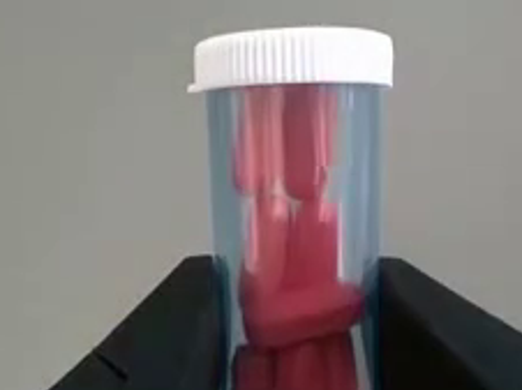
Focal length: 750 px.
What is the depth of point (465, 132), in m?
0.282
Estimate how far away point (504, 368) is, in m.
0.073
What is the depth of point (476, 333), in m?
0.081
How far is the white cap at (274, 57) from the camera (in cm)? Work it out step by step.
Actual span: about 2.5 cm
Edge pixels: (194, 61), (392, 53)
Span in the image = sqrt((392 - 194)^2 + (61 - 53)^2) = 198 px
Depth = focal length * actual span / span in the image = 750 * 2.5 / 198 = 9.5 cm
